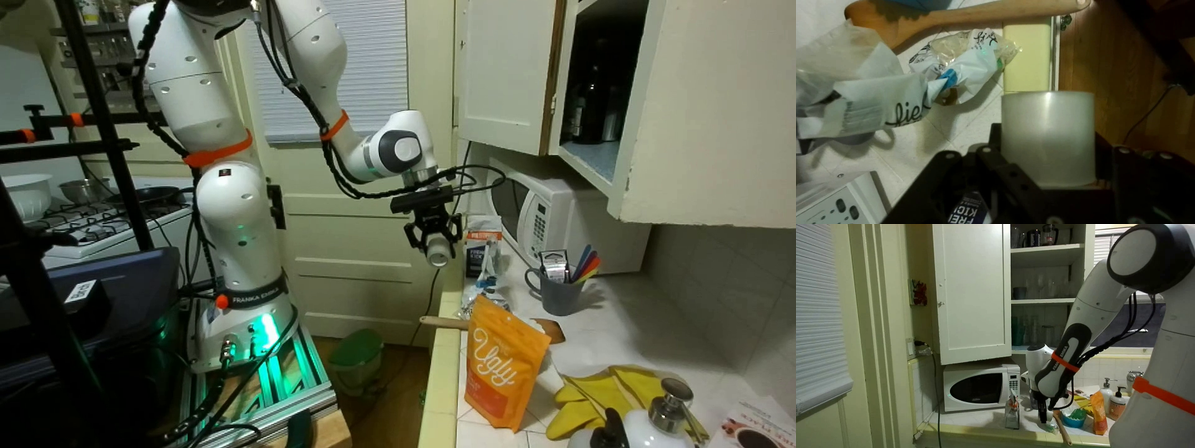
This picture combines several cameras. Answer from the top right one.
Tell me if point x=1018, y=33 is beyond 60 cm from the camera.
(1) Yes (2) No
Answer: 2
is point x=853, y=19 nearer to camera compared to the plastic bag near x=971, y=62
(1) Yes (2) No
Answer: 2
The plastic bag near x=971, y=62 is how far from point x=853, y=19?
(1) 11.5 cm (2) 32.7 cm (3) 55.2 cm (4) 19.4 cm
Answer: 4
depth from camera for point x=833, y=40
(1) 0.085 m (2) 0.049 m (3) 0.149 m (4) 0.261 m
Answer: 3
